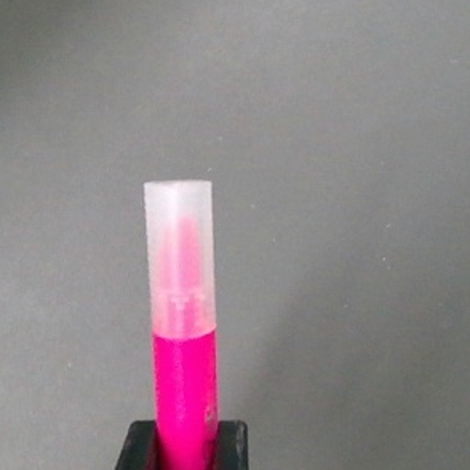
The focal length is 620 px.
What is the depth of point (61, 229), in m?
0.47
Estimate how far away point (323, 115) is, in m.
0.51
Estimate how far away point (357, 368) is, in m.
0.48
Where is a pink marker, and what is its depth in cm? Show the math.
Pixel: (184, 390)
Edges: (156, 405), (218, 403)
Size in pixels = √((218 − 156)² + (405 − 403)²) = 62 px
Real size ≈ 1.5 cm
Distance from the camera = focal length × real size / size in pixels = 620 × 1.5 / 62 = 15.0 cm
